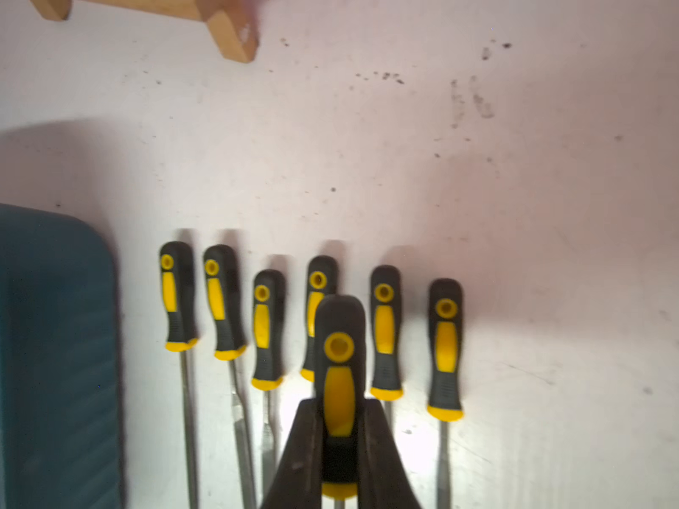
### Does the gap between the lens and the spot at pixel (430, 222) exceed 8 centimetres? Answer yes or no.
Yes.

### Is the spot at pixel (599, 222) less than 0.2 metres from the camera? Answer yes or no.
Yes.

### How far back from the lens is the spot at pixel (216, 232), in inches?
6.9 inches.

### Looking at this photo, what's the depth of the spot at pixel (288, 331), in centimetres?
16.4 centimetres.

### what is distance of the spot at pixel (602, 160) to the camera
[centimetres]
12.3 centimetres.

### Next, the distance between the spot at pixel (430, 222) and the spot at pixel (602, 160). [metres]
0.078 metres.

